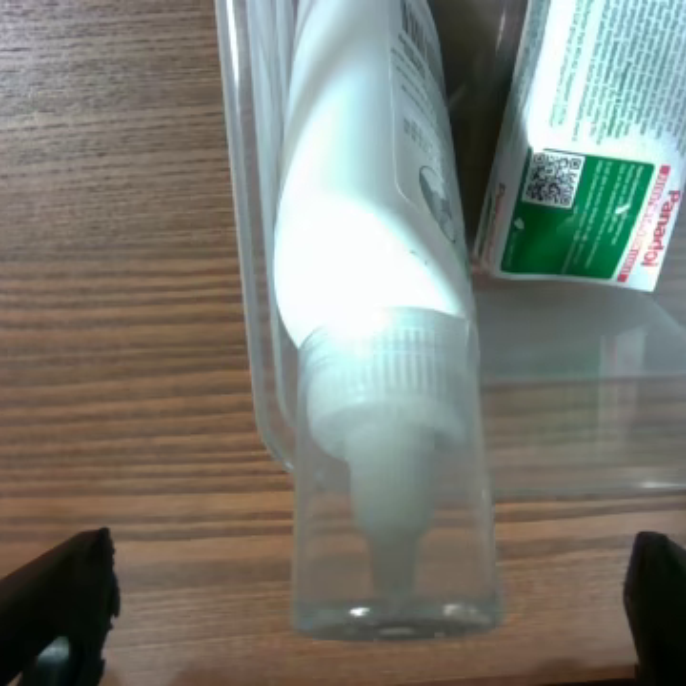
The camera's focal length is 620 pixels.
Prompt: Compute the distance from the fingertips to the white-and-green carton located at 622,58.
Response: about 0.128 metres

